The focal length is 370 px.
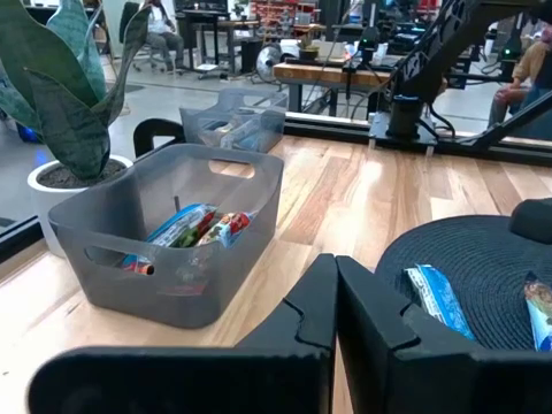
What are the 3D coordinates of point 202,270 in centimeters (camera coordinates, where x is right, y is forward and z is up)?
(-5.3, 27.9, -4.7)

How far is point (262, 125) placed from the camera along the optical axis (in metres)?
0.672

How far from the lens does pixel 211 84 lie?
476.0cm

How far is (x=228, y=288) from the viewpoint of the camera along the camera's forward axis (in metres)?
0.319

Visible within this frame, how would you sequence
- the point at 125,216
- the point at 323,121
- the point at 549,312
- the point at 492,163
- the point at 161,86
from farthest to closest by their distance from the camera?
the point at 161,86
the point at 323,121
the point at 492,163
the point at 125,216
the point at 549,312

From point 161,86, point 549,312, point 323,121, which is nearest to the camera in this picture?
point 549,312

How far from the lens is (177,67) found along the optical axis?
470.6cm

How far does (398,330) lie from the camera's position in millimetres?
61

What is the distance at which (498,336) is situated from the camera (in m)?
0.285

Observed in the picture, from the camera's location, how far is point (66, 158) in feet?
1.191

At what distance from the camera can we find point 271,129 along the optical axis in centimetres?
71.0

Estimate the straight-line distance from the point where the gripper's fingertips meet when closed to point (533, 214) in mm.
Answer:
226

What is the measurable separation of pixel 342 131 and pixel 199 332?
54.9cm

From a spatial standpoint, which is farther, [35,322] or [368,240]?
[368,240]

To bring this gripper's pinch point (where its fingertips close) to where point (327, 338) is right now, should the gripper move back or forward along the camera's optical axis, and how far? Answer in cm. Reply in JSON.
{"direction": "back", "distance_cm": 4.9}

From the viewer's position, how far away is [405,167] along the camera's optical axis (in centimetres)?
62.8

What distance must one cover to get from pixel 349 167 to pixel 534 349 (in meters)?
0.401

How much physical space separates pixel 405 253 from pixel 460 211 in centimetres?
15.4

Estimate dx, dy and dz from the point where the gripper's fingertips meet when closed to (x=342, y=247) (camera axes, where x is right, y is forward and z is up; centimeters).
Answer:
(5.4, 29.7, -2.5)

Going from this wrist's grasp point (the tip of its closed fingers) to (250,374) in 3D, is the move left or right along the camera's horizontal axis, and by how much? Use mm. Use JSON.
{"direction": "left", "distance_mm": 22}

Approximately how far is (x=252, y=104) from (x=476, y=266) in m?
0.494

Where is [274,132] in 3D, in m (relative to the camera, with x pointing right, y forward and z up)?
(-0.002, 0.717, 0.142)

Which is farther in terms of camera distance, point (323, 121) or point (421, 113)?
point (323, 121)

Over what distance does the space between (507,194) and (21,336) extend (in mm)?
603

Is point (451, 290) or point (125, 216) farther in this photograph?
point (125, 216)

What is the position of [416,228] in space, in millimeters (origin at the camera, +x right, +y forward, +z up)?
(169, 434, -25)

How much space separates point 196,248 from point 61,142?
17.7 centimetres
